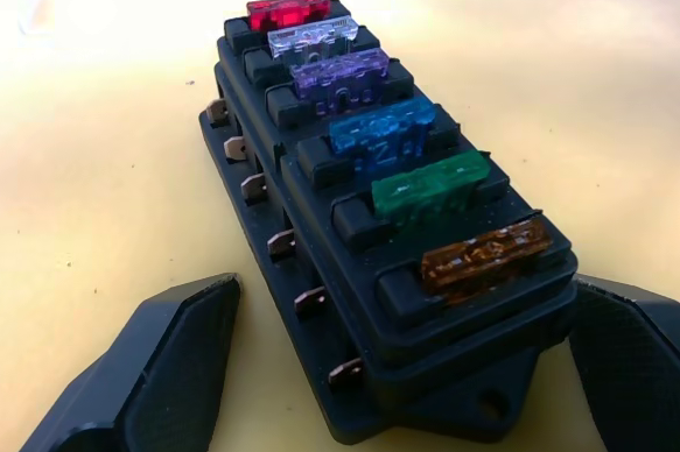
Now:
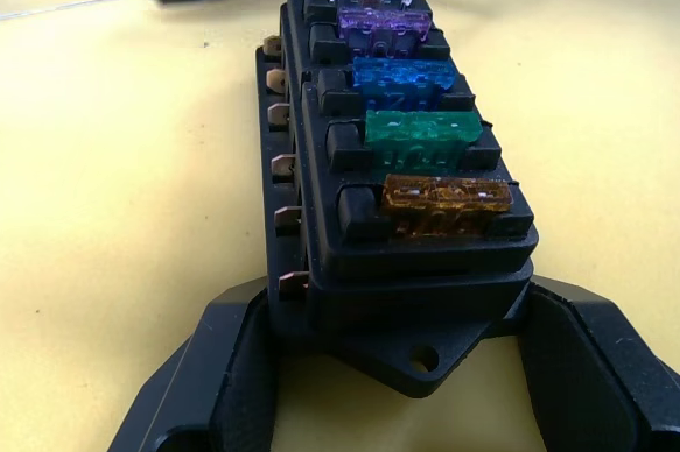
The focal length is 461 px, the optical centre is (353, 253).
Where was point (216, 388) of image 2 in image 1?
on the gripper
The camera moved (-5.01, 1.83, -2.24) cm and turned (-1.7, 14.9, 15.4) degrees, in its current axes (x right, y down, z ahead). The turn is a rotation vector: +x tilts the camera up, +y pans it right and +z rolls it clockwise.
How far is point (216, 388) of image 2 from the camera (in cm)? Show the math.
Match in image 1: it moves with the camera, so can't triangulate
Depth ≈ 6.0 cm
